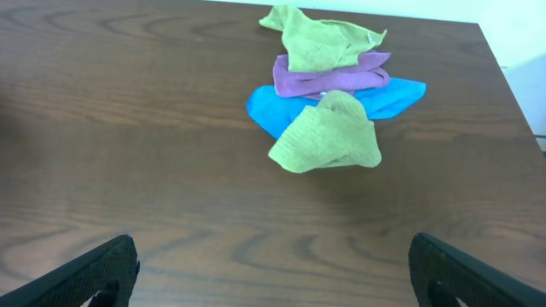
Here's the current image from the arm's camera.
How far from the camera would you say point (267, 289) is?
Options: 20.3 centimetres | 38.9 centimetres | 10.6 centimetres | 74.8 centimetres
-> 38.9 centimetres
Looking at this photo, what's the depth of point (203, 156)?
Options: 23.0 centimetres | 46.9 centimetres
-> 46.9 centimetres
Tell which is farther away: point (210, 118) or point (278, 237).
Options: point (210, 118) | point (278, 237)
-> point (210, 118)
Report the depth value at point (402, 64).
Options: 145.5 centimetres | 61.0 centimetres | 94.2 centimetres | 39.5 centimetres
-> 61.0 centimetres
Hey, which is nearer the camera, point (390, 31) or point (415, 253)?
Options: point (415, 253) | point (390, 31)
-> point (415, 253)
